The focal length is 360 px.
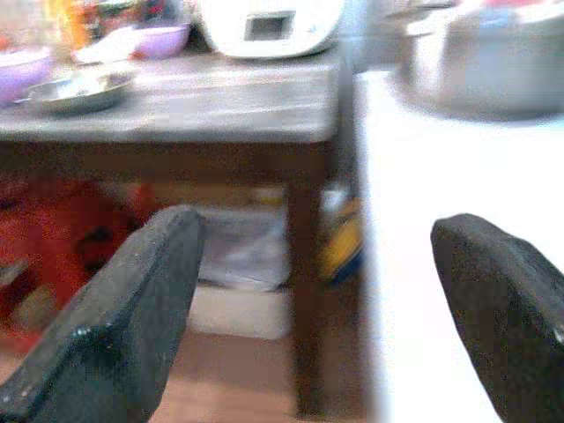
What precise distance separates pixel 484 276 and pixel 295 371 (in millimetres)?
754

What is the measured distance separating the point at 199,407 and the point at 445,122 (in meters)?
0.85

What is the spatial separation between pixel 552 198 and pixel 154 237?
1.028 feet

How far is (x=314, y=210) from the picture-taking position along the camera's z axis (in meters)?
0.50

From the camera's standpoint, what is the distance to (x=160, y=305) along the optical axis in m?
0.07

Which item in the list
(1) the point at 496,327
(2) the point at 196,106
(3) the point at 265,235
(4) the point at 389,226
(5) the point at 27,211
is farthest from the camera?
(3) the point at 265,235

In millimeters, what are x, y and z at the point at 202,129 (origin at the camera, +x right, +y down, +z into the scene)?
(-98, -95, 445)

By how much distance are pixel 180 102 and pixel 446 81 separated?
0.38 m

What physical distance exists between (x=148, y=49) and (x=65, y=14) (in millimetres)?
222

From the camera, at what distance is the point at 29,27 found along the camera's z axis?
980 mm

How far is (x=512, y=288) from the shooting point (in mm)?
66

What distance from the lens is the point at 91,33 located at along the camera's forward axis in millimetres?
957

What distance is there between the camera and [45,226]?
0.82 meters

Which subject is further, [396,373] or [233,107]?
[233,107]

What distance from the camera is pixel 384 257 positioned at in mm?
228

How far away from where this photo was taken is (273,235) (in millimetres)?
1003

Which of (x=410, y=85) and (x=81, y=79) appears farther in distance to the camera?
(x=81, y=79)

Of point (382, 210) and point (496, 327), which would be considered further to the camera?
point (382, 210)

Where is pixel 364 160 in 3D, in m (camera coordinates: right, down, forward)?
(0.084, -0.046, 0.363)

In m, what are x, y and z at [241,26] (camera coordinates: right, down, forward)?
(-0.086, -0.386, 0.769)

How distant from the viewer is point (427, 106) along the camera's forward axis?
0.44 meters

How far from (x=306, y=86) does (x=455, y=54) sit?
26.6cm

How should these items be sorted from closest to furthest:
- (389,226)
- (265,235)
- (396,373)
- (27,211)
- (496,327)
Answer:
(496,327) < (396,373) < (389,226) < (27,211) < (265,235)
